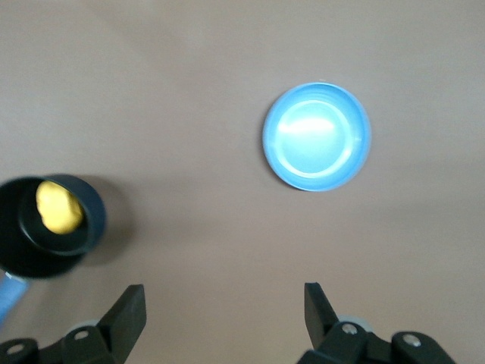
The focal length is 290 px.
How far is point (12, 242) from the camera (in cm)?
49.9
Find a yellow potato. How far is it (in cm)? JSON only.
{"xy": [59, 208], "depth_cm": 48.4}
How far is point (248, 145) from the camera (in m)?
0.550
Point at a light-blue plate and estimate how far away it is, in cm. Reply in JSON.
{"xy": [317, 128], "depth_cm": 55.0}
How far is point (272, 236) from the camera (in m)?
0.579
